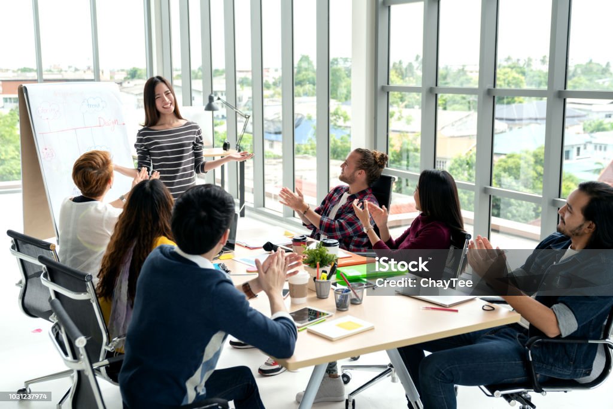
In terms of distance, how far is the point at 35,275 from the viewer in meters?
3.03

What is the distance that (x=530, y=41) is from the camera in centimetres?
428

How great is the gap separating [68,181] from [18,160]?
18.2 ft

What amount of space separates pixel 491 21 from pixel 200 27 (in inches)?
193

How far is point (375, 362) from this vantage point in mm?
3625

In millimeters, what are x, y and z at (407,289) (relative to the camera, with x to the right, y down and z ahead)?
(425, 358, 2670)

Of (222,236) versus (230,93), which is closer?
(222,236)

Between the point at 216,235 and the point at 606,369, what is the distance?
61.7 inches

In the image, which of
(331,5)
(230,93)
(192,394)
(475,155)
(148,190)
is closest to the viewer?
(192,394)

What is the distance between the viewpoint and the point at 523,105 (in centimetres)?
439

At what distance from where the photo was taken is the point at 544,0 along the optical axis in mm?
4129

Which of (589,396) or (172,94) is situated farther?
(172,94)

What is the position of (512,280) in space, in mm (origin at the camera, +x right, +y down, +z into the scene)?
(834, 308, 2564)

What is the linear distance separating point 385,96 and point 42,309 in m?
3.53

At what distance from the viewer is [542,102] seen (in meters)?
4.25

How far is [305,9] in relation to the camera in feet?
21.0

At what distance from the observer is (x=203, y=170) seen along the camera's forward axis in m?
4.66

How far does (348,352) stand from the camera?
2.05 m

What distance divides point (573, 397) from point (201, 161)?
2.88 metres

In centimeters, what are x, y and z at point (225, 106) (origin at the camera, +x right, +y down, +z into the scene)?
(-101, -123, 798)

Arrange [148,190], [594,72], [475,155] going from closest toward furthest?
1. [148,190]
2. [594,72]
3. [475,155]

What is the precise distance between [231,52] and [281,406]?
549 cm

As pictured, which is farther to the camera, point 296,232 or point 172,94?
point 296,232
